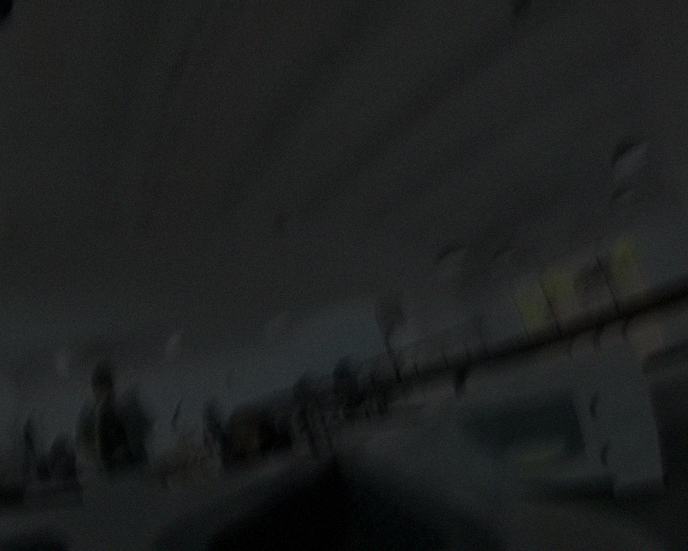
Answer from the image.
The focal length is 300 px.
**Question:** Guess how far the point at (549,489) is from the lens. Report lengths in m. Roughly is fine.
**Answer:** 0.5

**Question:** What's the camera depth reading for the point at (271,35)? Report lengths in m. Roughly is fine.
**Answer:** 2.3

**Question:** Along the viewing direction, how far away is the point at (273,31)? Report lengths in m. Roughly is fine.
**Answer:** 2.3

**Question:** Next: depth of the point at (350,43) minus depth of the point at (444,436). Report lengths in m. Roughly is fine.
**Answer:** 2.0

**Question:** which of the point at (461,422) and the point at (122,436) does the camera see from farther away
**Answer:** point at (122,436)

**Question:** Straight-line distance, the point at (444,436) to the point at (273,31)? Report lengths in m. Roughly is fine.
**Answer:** 3.1

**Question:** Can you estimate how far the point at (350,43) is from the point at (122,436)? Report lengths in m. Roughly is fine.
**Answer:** 4.0

